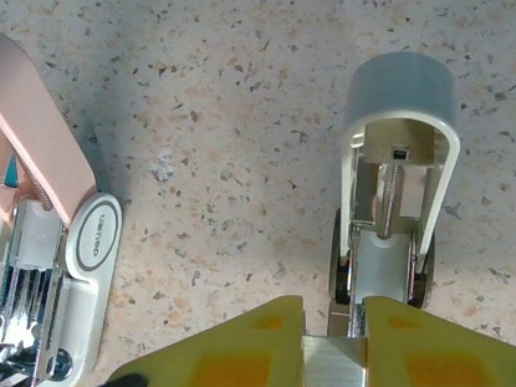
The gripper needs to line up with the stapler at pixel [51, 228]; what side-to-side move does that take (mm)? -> left: 80 millimetres
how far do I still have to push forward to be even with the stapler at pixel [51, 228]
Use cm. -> around 4.3 centimetres
